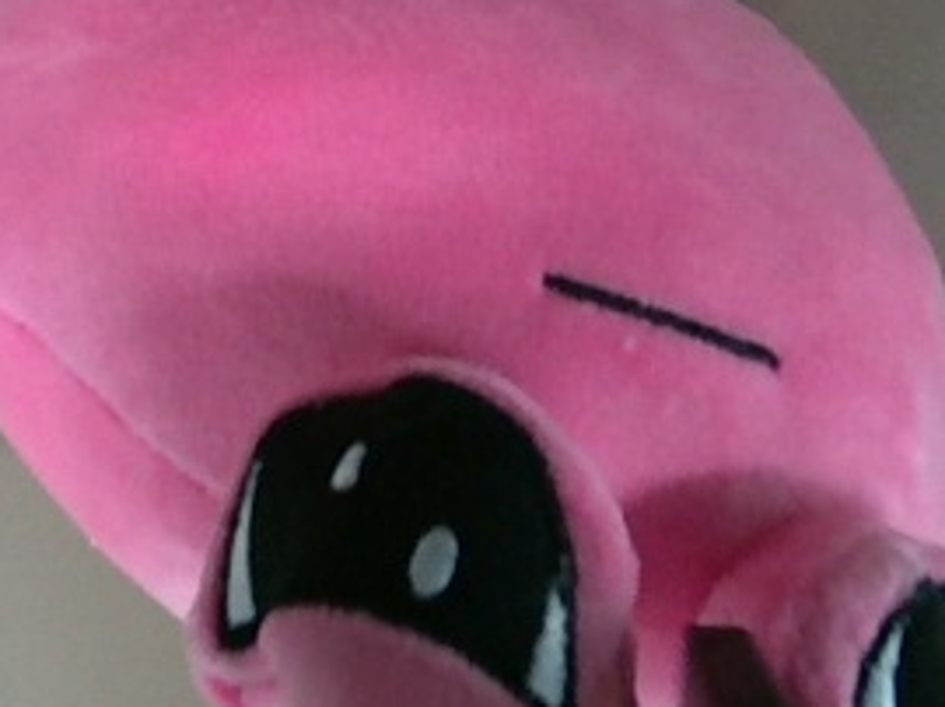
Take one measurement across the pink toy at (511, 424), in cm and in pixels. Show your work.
True span ≈ 13.3 cm
Endpoints: (103, 547), (942, 296)
Span in pixels = √((942 − 103)² + (547 − 296)²) = 876 px
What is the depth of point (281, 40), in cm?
18.8
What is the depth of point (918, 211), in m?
0.32
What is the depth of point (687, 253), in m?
0.18
